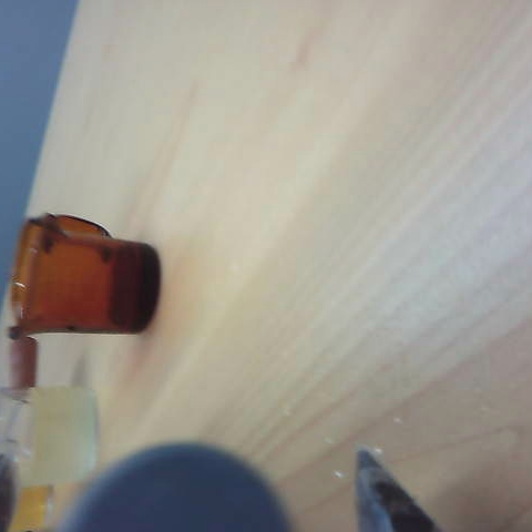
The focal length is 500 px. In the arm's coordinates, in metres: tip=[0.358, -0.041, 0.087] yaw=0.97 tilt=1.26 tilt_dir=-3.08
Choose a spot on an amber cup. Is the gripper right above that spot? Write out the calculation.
Amber cup: pixel (81, 279)
Where the gripper would land: (389, 458)
Gap right in the picture ≈ -0.138 m
Gap up in the picture ≈ 0.068 m
Picture right, in the arm's axes = (cos(yaw), sin(yaw)) = (cos(0.97), sin(0.97)) = (0.565, 0.825)
Picture up, in the arm's axes = (-sin(yaw), cos(yaw)) = (-0.825, 0.565)
Move = gap right * picture right + gap up * picture up = -0.138 * (0.565, 0.825) + 0.068 * (-0.825, 0.565) = (-0.134, -0.075) m
Target = tip + move = (0.358, -0.041) + (-0.134, -0.075) = (0.224, -0.116) m
Distance to move = sqrt((-0.134)^2 + (-0.075)^2) = 0.154 m
Lined up (within 0.02 m)? 0.154 >= 0.02, so no
